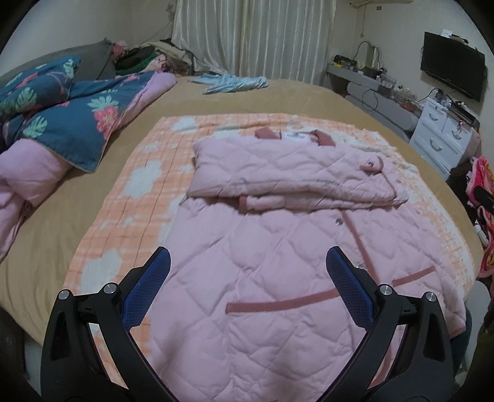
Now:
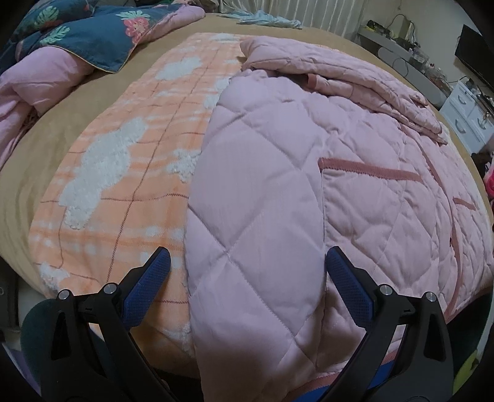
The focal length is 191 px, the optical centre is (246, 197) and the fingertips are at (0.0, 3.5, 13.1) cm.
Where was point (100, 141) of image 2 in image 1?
[91, 266]
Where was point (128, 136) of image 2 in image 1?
[109, 269]
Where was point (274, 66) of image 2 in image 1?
[210, 194]
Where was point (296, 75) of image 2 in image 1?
[231, 198]
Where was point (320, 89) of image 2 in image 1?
[253, 209]
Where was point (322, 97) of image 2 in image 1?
[253, 219]
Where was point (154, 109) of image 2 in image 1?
[124, 241]
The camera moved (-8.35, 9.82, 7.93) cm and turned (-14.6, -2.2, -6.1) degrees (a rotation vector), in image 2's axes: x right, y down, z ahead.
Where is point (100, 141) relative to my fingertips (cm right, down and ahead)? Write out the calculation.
Match in image 1: (91, 266)
Lens distortion: too large to triangulate
Depth ≈ 17.8 cm
Right of the camera ≈ -18.2 cm
Down from the camera ≈ -6.9 cm
From the fingertips = (right, down, depth) − fingertips = (-18.2, -6.9, 17.8) − (0.0, 3.5, 13.1) = (-18.2, -10.4, 4.7) cm
Would the fingertips close on that exact spot? no
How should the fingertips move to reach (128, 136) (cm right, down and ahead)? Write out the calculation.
Match in image 1: (109, 269)
Lens distortion: too large to triangulate
Depth ≈ 18.2 cm
Right of the camera ≈ -13.7 cm
Down from the camera ≈ -7.0 cm
From the fingertips = (right, down, depth) − fingertips = (-13.7, -7.0, 18.2) − (0.0, 3.5, 13.1) = (-13.7, -10.5, 5.1) cm
Would the fingertips close on that exact spot? no
